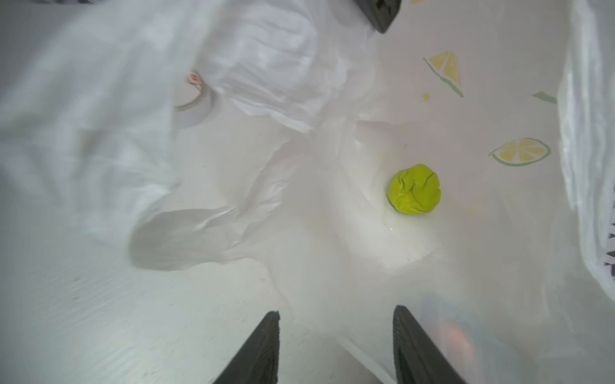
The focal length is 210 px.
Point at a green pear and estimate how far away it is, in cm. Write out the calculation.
Pixel: (413, 189)
Endpoints: (406, 169), (422, 213)
Span in the image = √((422 - 406)² + (213 - 169)²) = 47 px
Actual span ≈ 6.1 cm
Distance = focal length · actual span / span in the image = 210 · 6.1 / 47 = 27.3 cm
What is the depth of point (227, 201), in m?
0.241
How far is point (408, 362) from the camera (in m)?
0.072
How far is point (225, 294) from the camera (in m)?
0.203
